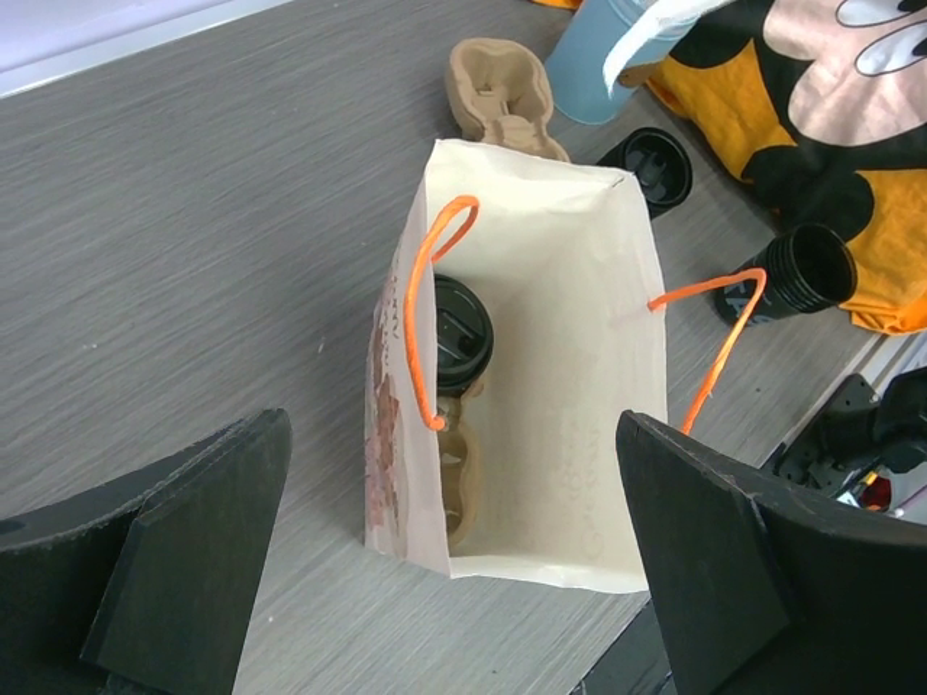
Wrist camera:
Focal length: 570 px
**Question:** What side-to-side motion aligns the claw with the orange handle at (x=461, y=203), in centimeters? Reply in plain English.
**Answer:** 0.3 cm right, approximately.

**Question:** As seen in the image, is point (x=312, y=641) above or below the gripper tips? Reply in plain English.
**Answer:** Point (x=312, y=641) appears below the gripper tips in the image.

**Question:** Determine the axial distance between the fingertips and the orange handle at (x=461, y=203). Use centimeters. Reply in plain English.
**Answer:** About 15.5 cm, forward only.

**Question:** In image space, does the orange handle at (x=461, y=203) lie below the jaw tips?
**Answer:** No.

